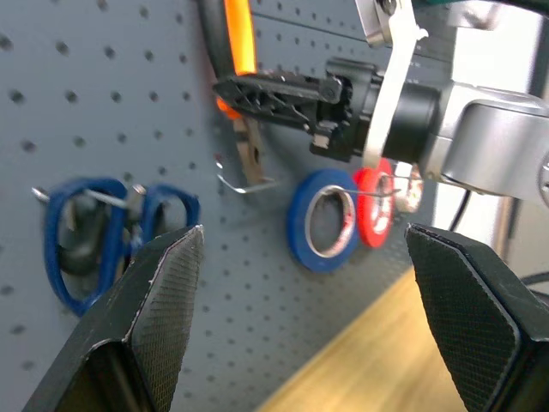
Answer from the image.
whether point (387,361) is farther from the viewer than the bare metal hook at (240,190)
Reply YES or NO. YES
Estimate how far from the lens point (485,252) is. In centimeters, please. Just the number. 8
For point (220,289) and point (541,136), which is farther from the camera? point (220,289)
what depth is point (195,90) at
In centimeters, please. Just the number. 24
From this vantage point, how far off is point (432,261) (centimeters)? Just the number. 9
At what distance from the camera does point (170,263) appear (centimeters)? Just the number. 8
